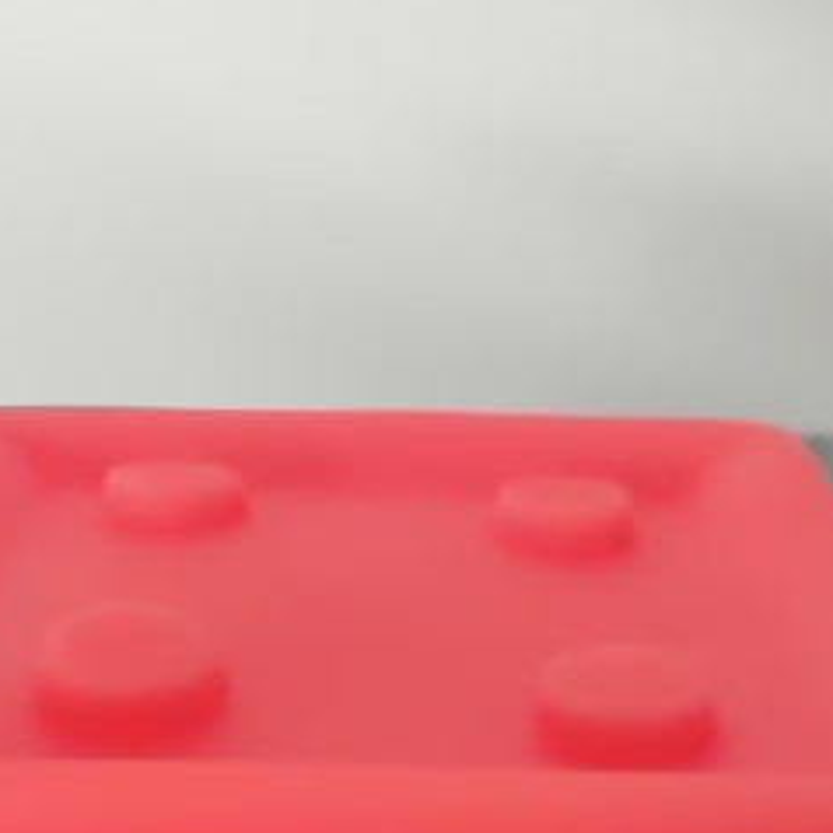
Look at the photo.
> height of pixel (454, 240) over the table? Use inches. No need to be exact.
0 in
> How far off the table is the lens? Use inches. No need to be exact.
10 in
